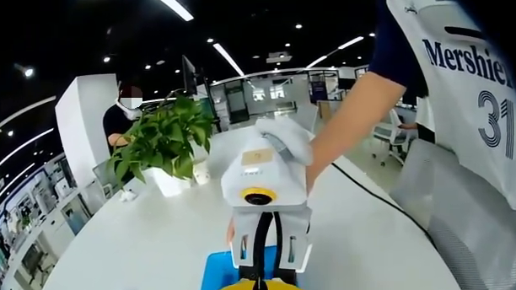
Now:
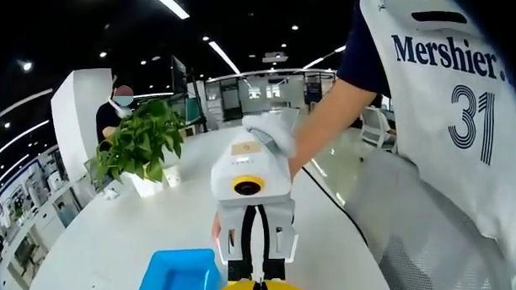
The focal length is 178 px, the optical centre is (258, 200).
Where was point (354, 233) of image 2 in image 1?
[405, 218]
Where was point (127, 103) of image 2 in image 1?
[136, 105]
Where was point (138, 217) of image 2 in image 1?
[166, 217]
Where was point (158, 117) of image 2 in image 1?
[184, 109]
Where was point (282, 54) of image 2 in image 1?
[286, 54]
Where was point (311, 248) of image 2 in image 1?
[374, 235]
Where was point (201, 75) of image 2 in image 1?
[206, 78]
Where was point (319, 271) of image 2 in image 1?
[388, 256]
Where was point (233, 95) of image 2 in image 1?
[238, 97]
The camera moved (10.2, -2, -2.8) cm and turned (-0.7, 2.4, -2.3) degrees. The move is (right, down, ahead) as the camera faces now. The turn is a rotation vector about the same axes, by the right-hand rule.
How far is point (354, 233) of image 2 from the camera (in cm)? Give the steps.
In image 1: (405, 218)
Lens distortion: too large to triangulate
Estimated depth ≈ 32.4 cm
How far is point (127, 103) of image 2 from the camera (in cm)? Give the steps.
In image 1: (136, 105)
Lens distortion: too large to triangulate
Estimated depth ≈ 100.0 cm
